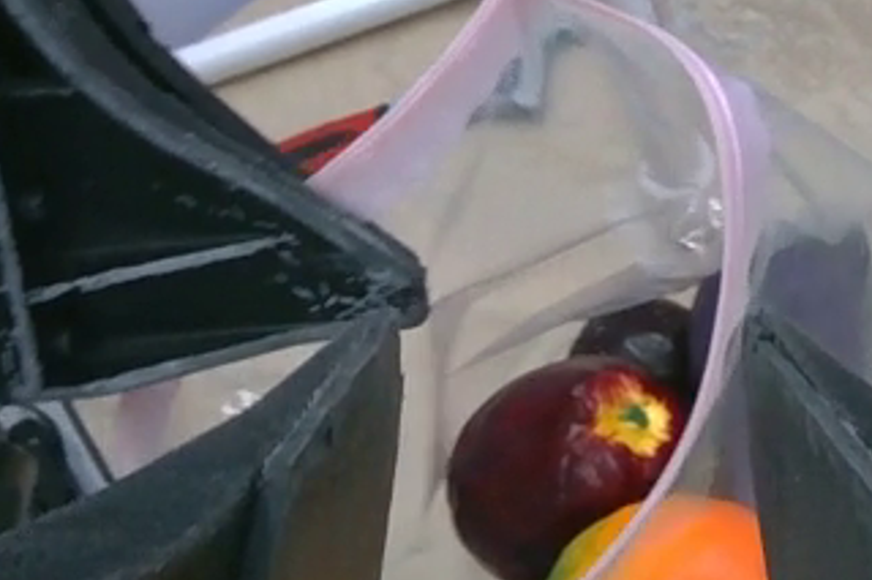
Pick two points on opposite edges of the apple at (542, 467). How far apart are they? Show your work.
Actual size: about 7.2 cm
Edges: (458, 540), (651, 375)
Size in the image = sqrt((651 - 458)^2 + (540 - 375)^2) = 254 px
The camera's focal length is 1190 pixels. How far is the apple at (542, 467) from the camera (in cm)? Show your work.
Distance = focal length * actual size / size in the image = 1190 * 7.2 / 254 = 33.7 cm
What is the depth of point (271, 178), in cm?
23.8
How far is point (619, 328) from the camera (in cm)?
34.9
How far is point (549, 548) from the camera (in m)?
0.32
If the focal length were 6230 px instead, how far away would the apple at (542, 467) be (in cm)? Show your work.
Distance = focal length * actual size / size in the image = 6230 * 7.2 / 254 = 176.6 cm
